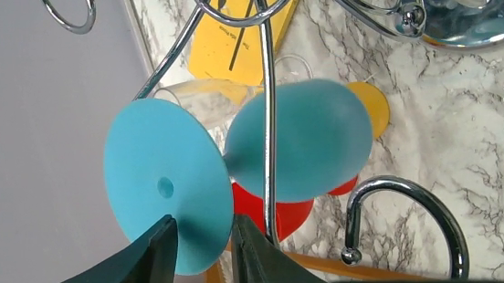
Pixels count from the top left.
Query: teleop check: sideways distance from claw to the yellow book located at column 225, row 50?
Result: Right 1.6 cm
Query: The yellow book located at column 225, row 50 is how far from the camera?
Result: About 53.3 cm
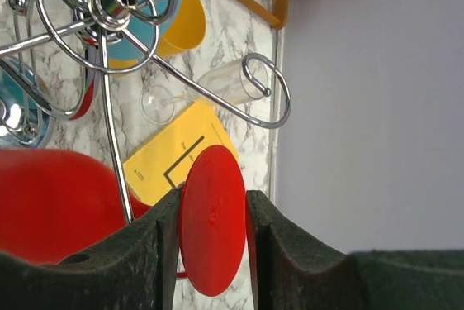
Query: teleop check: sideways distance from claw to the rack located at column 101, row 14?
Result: Left 4.7 cm
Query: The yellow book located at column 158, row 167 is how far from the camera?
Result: About 51.9 cm
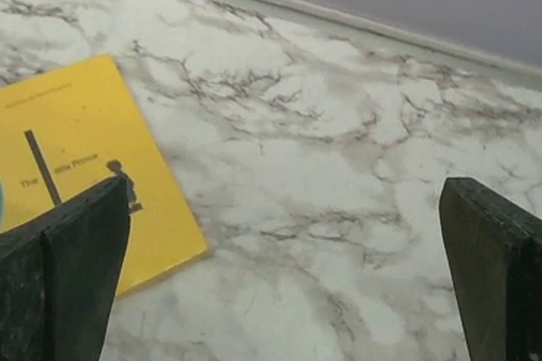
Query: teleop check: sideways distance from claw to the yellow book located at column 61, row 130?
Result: Left 20.4 cm
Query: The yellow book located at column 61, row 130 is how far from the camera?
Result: About 49.0 cm
